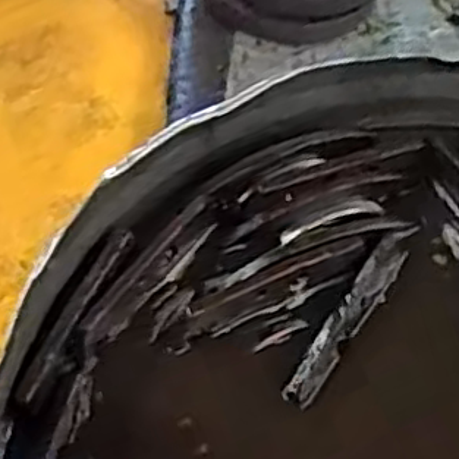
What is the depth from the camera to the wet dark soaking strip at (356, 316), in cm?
58.1
